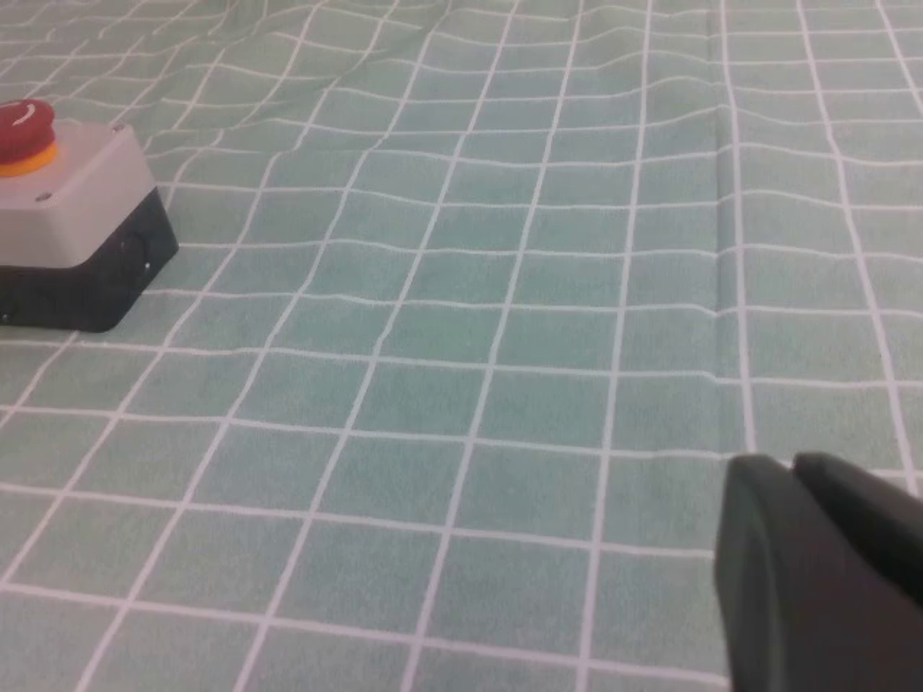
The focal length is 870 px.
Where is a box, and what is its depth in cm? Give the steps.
Pixel: (80, 216)
Opposite edges: (89, 124), (89, 330)
Size in the image = 330 − 124 = 206 px
Real size ≈ 9.2 cm
Depth = focal length × real size ÷ size in the image = 870 × 9.2 ÷ 206 = 38.9 cm
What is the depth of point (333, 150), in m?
0.483
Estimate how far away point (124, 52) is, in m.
0.656
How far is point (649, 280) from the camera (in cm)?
36.7
